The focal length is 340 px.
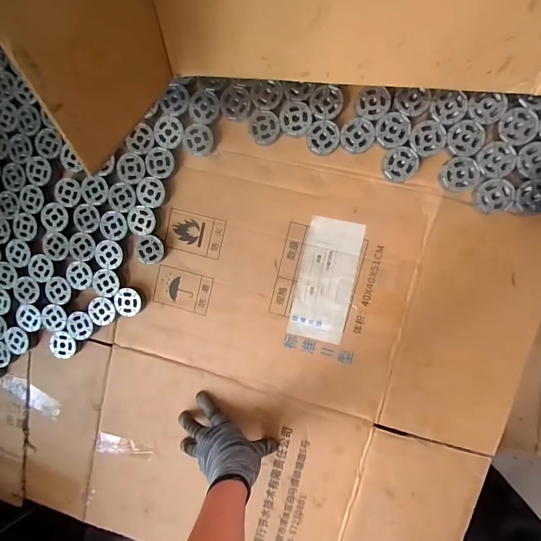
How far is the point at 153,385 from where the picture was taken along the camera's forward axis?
26.57 inches

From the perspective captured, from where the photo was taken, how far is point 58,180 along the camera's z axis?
61.0 cm

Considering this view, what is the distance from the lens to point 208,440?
0.598m

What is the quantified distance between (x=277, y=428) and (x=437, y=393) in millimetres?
284

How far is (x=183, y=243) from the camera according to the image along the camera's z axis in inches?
24.00

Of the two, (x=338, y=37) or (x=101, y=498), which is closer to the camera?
(x=338, y=37)

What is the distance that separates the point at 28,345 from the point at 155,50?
1.947 ft

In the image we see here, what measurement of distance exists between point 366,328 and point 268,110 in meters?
0.393

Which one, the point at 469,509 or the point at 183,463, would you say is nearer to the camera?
the point at 469,509

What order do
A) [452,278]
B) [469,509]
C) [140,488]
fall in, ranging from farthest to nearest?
[140,488]
[469,509]
[452,278]

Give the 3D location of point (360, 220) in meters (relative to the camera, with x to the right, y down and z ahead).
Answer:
(0.150, -0.083, 0.557)

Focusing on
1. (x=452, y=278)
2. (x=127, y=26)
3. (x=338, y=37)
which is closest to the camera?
(x=127, y=26)

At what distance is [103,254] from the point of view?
1.994ft

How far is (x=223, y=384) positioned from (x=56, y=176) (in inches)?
19.10

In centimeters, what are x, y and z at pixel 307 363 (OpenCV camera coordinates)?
(6.5, 16.2, 59.7)

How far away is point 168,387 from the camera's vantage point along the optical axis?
26.71 inches

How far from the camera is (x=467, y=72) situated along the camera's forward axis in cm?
44.3

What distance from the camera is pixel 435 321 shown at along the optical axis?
21.89 inches

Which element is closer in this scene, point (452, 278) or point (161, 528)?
point (452, 278)

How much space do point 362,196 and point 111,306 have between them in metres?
0.488

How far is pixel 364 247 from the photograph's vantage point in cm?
56.0

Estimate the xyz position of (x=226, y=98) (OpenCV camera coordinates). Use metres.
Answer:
(-0.070, -0.278, 0.537)

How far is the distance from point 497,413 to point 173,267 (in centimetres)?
59.2
